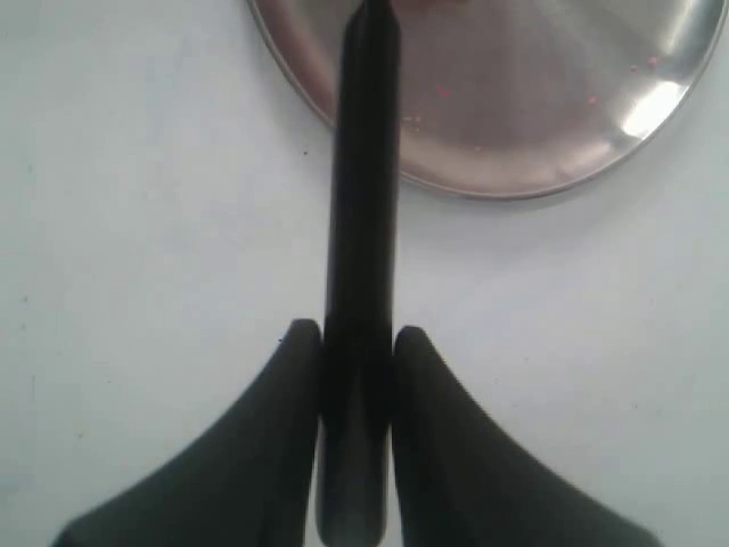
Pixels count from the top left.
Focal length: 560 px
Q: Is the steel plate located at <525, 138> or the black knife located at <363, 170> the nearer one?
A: the black knife
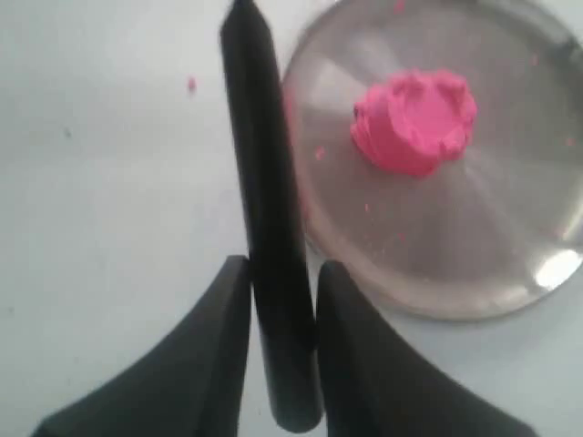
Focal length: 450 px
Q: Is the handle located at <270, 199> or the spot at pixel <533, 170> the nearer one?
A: the handle located at <270, 199>
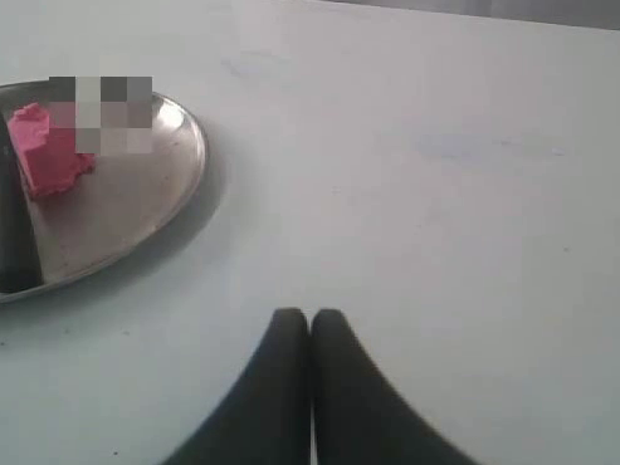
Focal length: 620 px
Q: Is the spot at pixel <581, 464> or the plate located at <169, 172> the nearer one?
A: the spot at pixel <581, 464>
